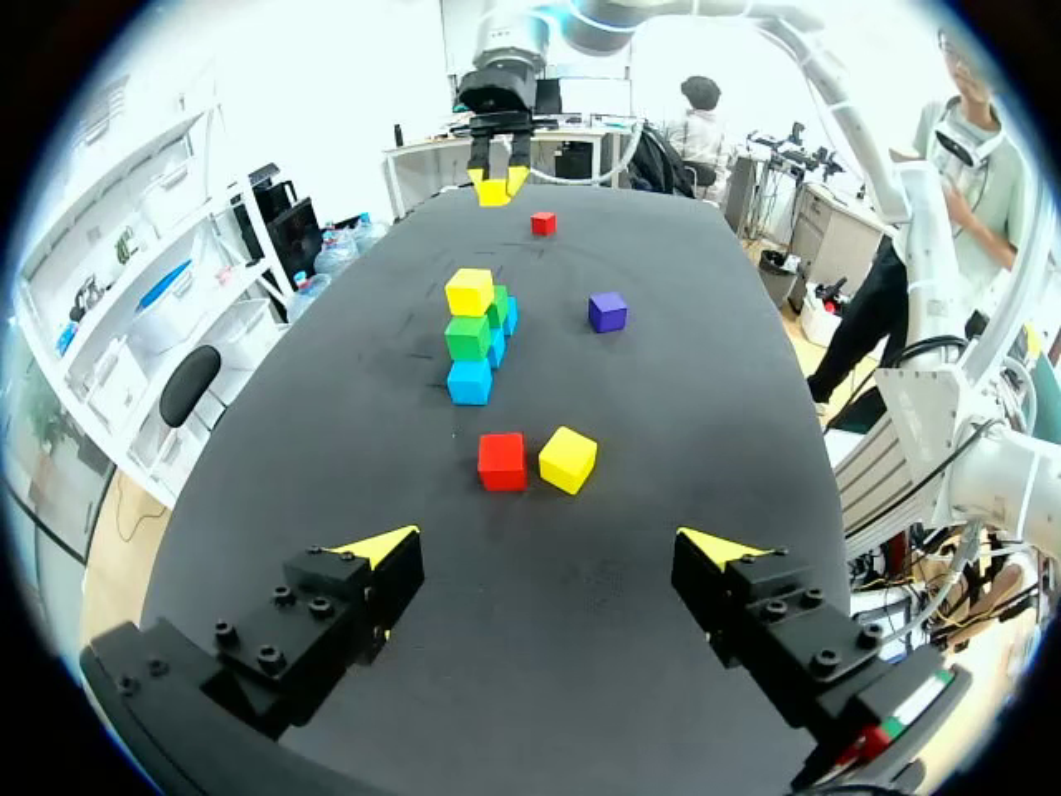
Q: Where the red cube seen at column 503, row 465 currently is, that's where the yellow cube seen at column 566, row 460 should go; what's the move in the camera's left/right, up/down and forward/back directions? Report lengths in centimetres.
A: 4.3 cm left, 0.4 cm down, 0.0 cm back
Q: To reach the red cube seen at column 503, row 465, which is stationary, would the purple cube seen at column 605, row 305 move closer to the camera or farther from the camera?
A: Closer
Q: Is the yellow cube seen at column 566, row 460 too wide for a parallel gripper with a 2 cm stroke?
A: Yes
